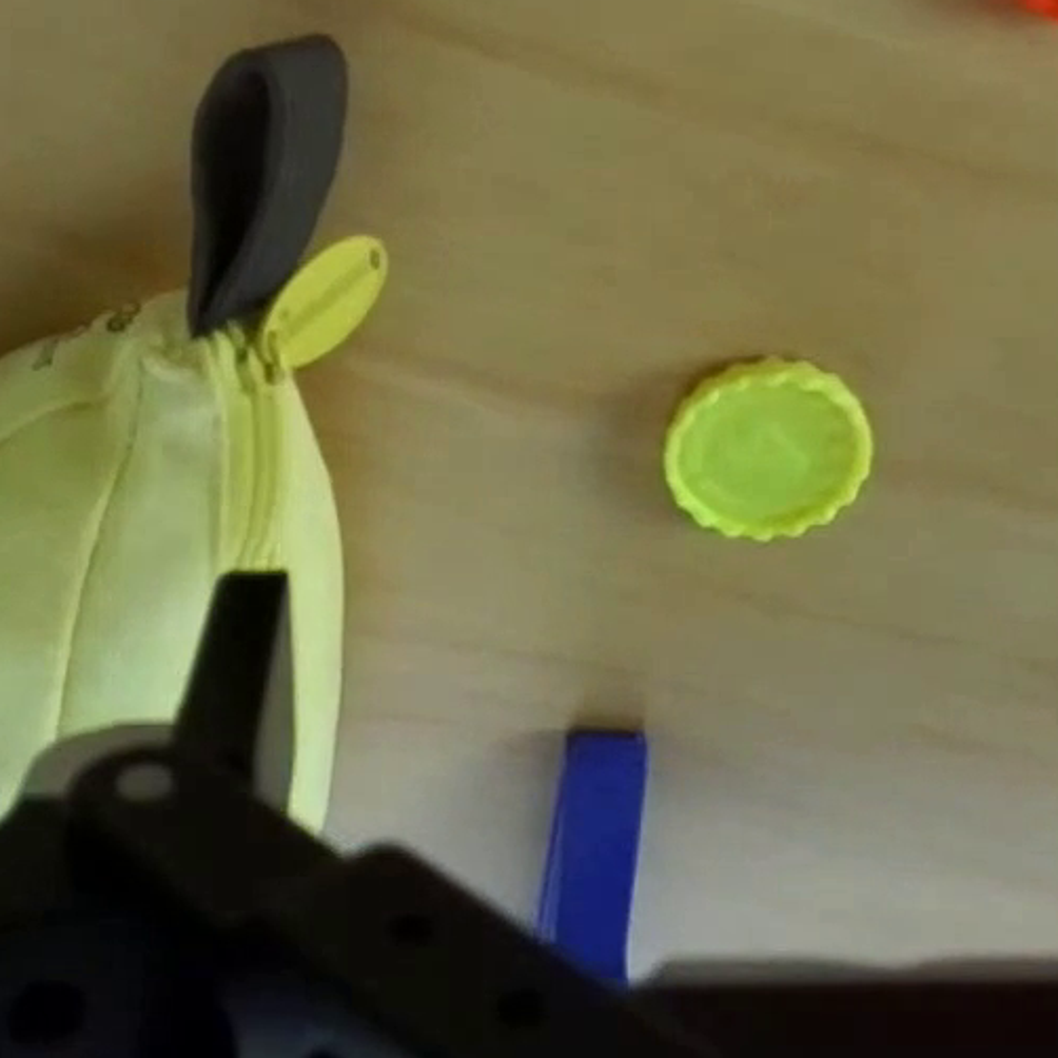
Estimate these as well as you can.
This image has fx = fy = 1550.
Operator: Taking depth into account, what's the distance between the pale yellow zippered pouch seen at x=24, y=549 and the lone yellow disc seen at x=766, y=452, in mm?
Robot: Roughly 115 millimetres
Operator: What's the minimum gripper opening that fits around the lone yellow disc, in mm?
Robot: Roughly 33 millimetres
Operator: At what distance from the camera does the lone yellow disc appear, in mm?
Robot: Roughly 246 millimetres
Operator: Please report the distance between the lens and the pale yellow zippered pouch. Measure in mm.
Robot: Roughly 224 millimetres
